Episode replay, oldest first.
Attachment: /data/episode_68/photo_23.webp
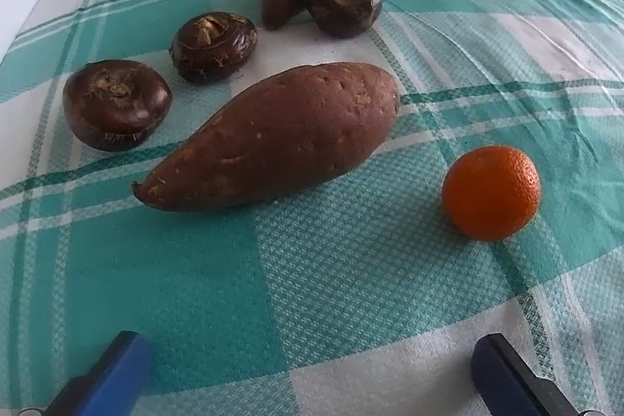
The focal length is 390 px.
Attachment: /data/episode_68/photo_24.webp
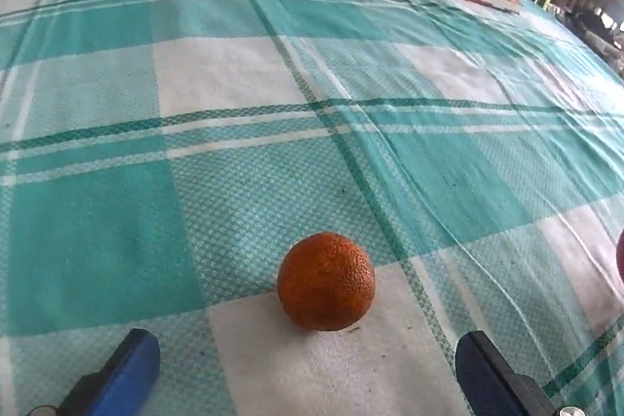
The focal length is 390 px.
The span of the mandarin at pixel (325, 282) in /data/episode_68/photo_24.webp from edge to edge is three centimetres.
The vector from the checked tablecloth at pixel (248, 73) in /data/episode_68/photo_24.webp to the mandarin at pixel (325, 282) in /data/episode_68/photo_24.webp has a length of fourteen centimetres.
